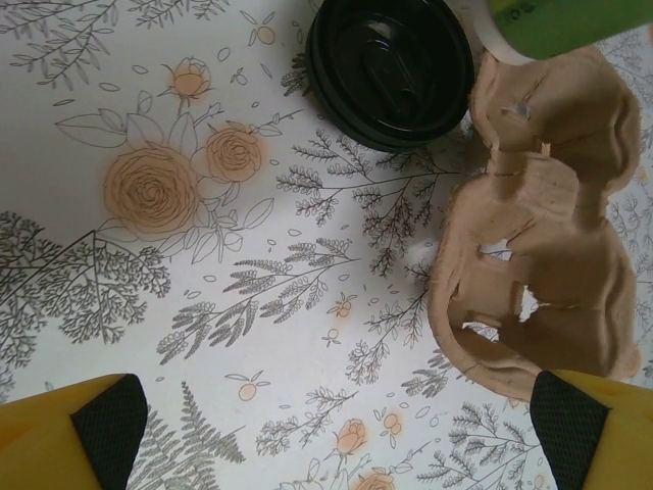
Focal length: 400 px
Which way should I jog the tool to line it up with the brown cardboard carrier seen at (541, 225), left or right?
Right
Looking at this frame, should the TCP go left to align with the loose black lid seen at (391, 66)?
No
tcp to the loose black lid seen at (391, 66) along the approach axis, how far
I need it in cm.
Roughly 16.4 cm
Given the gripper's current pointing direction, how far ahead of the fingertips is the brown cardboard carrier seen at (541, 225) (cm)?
Roughly 12.6 cm
